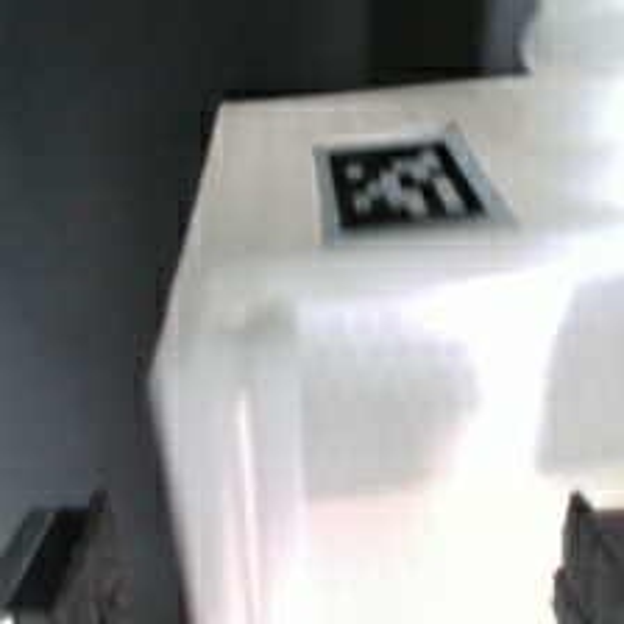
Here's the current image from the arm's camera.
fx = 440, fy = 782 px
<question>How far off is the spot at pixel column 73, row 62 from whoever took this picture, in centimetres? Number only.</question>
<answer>8.5</answer>
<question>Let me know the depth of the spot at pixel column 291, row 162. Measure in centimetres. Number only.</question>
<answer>7.0</answer>
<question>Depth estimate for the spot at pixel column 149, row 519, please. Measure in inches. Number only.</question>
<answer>4.7</answer>
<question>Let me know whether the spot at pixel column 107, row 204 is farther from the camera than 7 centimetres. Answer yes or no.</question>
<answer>Yes</answer>
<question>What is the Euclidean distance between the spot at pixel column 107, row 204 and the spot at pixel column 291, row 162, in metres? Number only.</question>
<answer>0.047</answer>
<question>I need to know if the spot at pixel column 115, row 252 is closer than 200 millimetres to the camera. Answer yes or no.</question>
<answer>Yes</answer>
